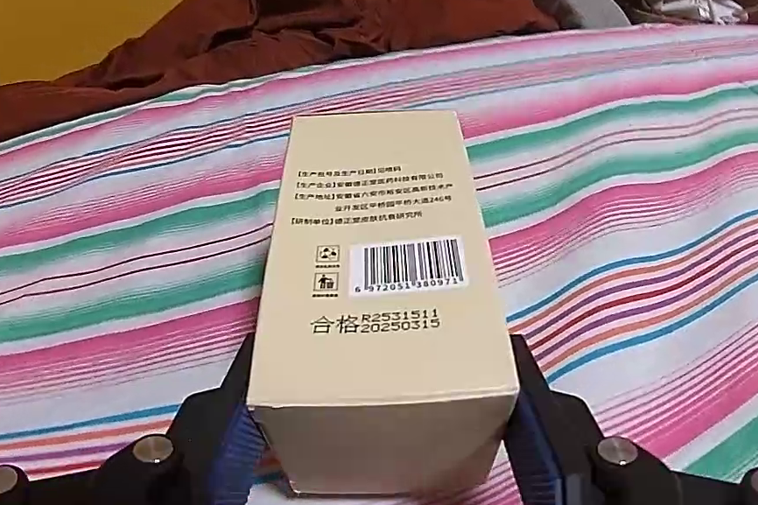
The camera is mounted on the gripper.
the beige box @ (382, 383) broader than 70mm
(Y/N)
N

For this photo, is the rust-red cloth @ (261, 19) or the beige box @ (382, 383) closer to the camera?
beige box

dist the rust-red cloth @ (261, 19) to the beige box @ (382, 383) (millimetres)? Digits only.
453

